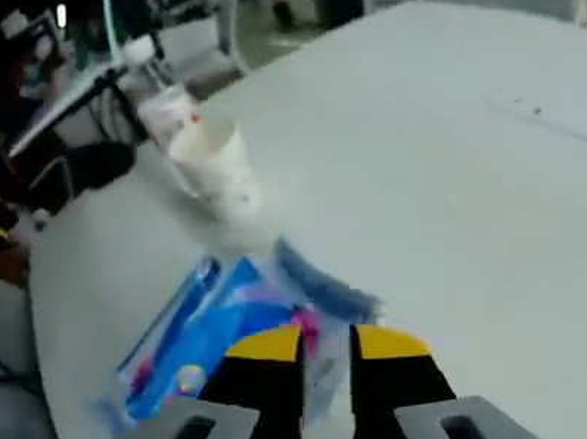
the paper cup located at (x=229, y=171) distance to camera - 24.7cm
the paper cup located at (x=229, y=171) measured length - 9.3cm
